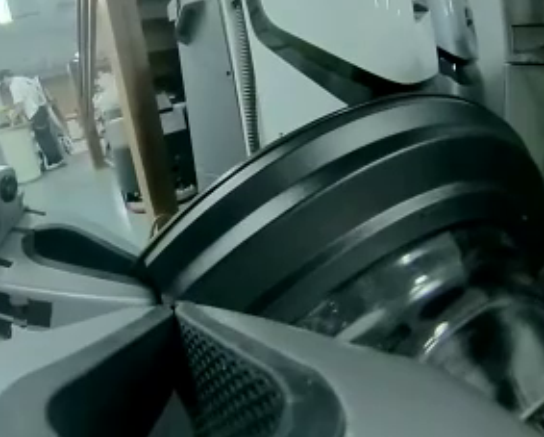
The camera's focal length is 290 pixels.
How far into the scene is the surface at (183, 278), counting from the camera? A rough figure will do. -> 6 in
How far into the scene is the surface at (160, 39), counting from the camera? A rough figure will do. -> 57 in
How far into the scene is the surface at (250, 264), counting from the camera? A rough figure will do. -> 6 in
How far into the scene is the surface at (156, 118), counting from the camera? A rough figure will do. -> 52 in
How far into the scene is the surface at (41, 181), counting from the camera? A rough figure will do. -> 101 in
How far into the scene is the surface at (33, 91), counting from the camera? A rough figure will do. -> 101 in
